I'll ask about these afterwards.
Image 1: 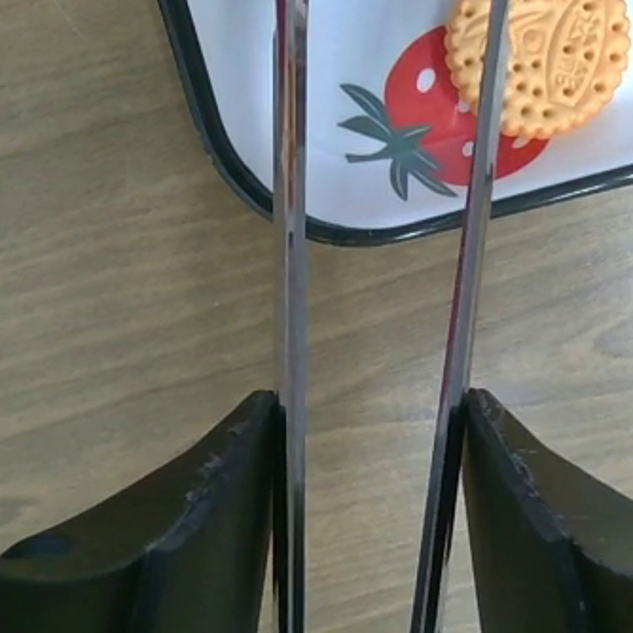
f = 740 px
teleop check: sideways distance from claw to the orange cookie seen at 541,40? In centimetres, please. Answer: right: 4.4
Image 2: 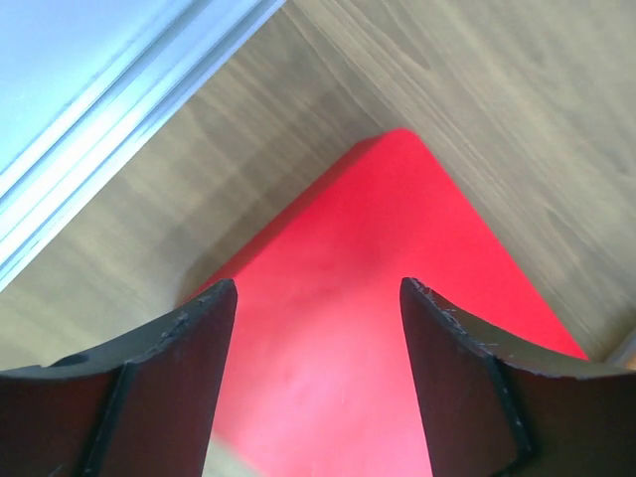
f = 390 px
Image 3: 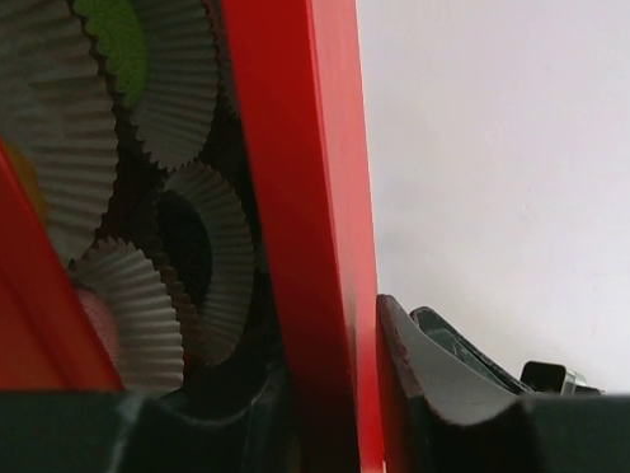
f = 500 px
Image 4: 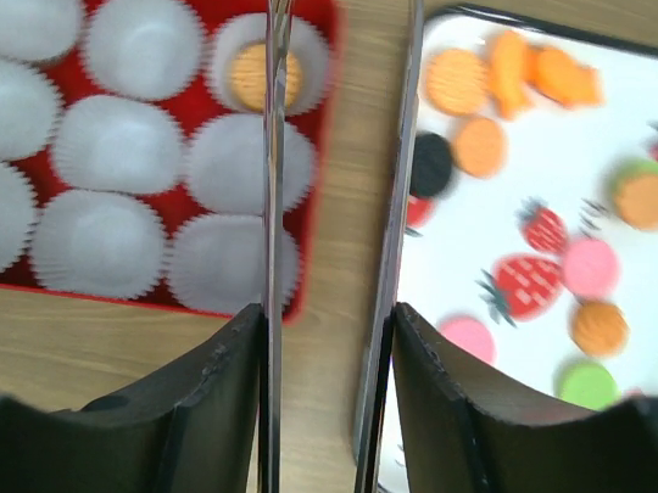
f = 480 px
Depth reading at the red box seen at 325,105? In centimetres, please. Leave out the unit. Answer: 31.1
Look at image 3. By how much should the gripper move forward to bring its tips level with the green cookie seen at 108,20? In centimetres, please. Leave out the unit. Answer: 8.9
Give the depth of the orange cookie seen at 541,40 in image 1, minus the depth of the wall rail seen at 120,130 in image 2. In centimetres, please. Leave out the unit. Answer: -7.4
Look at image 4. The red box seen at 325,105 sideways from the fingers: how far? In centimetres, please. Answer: left: 0.2
